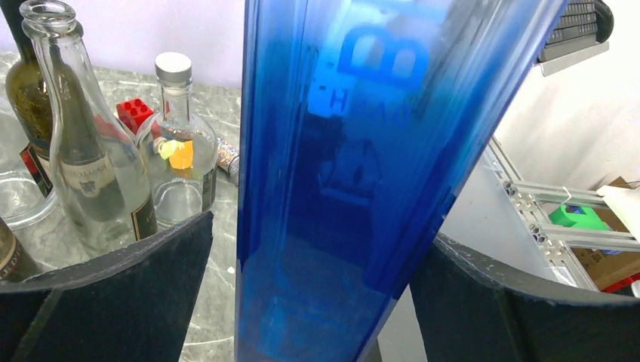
If you walked around to the far side and faced the camera, would the wine bottle at 19,267 be on your left or right relative to the blue bottle at 383,78?
right
For a time-of-flight sensor at the lens, would the blue bottle at 383,78 or the wine bottle at 19,267 return its echo later? Answer the wine bottle at 19,267 or the blue bottle at 383,78.
the wine bottle
Which side of the blue bottle at 383,78, right or left from the camera's view, is farther from the cap at 172,62 for a hand to reach in?
right
Which way should the wrist camera pan, right or left, to push the cap at 172,62 out of the image soonest?
right
Advising a photographer using on-camera flash on two matching objects: which risks being overexposed, the cap at 172,62 or the blue bottle at 383,78?
the blue bottle
